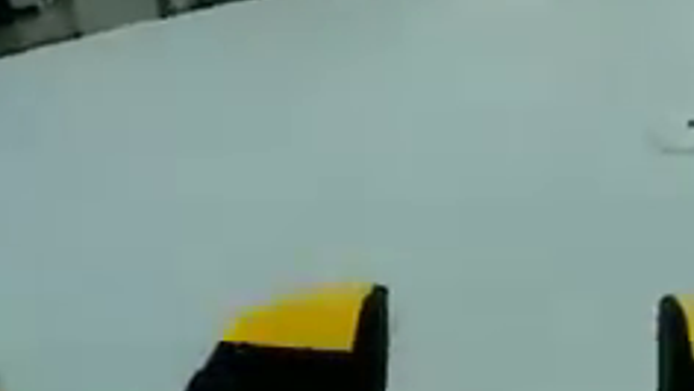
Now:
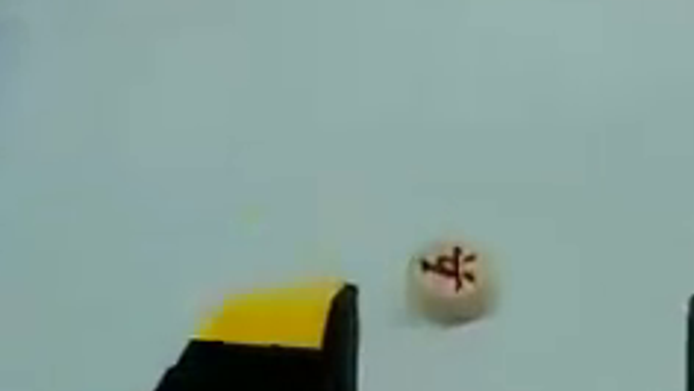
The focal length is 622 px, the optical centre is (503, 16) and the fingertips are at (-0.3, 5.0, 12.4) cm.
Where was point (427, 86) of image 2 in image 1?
[340, 174]
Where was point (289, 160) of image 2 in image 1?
[241, 235]
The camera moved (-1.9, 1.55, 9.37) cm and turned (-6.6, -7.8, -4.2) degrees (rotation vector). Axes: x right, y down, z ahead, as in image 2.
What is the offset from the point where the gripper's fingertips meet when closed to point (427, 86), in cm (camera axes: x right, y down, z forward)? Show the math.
In image 1: (340, 174)
Lens distortion: small
Without the rotation = (340, 174) rotated by (6.6, 7.8, 4.2) degrees = (422, 88)
Shift in x = 422 - 427 = -5 px, too small to triangulate
Estimated depth: about 29.3 cm
Right of the camera = (x - centre x) * depth / focal length = (427 - 503) * 29.3 / 622 = -3.6 cm
Down from the camera = (y - centre y) * depth / focal length = (86 - 16) * 29.3 / 622 = 3.3 cm
From the fingertips = (right, down, depth) - fingertips = (-3.6, 3.3, 29.3) - (-0.3, 5.0, 12.4) = (-3.3, -1.7, 16.9) cm
Would the fingertips close on that exact spot? no
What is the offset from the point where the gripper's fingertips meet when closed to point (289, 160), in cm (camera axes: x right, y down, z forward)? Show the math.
In image 1: (241, 235)
Lens distortion: too large to triangulate
Estimated depth: about 24.1 cm
Right of the camera: about -8.8 cm
Down from the camera: about 5.9 cm
From the fingertips = (right, down, depth) - fingertips = (-8.8, 5.9, 24.1) - (-0.3, 5.0, 12.4) = (-8.5, 0.9, 11.7) cm
Would the fingertips close on that exact spot? no
